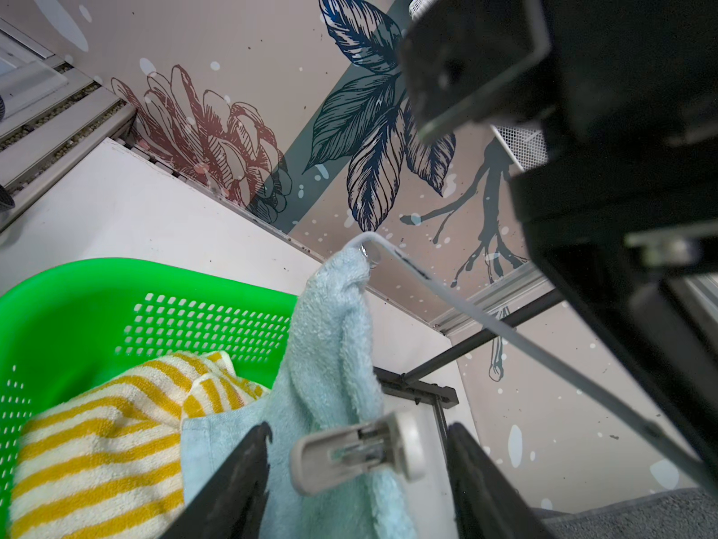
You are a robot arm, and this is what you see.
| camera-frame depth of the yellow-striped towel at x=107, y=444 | 17 centimetres. |
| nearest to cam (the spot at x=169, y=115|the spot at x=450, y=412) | The spot at x=169, y=115. |
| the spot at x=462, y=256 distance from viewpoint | 65 centimetres. |
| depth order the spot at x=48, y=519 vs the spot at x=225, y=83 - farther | The spot at x=225, y=83. |
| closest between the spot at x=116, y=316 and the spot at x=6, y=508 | The spot at x=6, y=508. |
